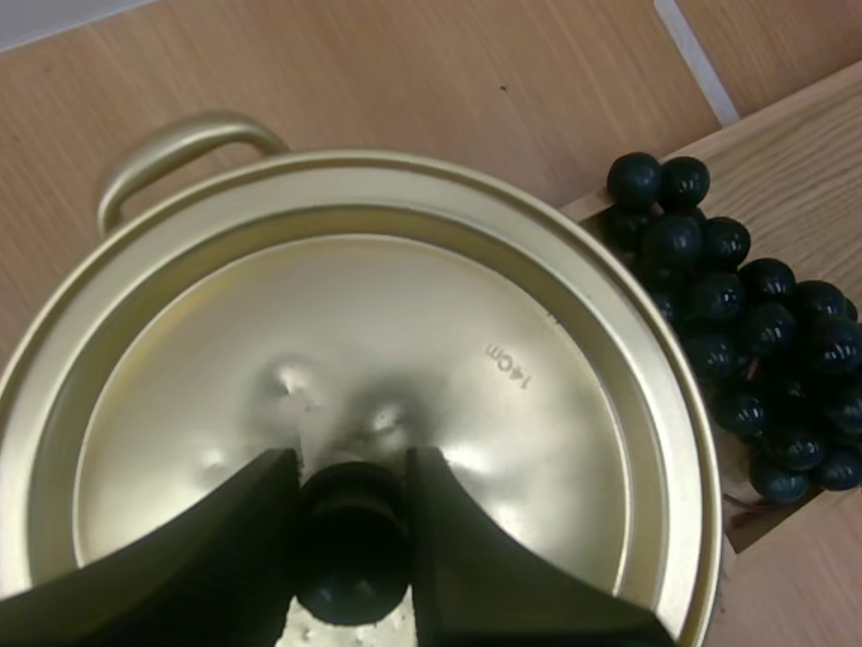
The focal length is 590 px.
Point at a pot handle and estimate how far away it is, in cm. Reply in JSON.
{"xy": [185, 148], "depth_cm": 13.5}
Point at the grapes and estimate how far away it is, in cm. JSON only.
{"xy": [748, 345], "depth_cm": 21.3}
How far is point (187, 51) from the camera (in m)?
0.230
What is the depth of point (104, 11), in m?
0.224
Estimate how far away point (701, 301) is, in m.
0.212
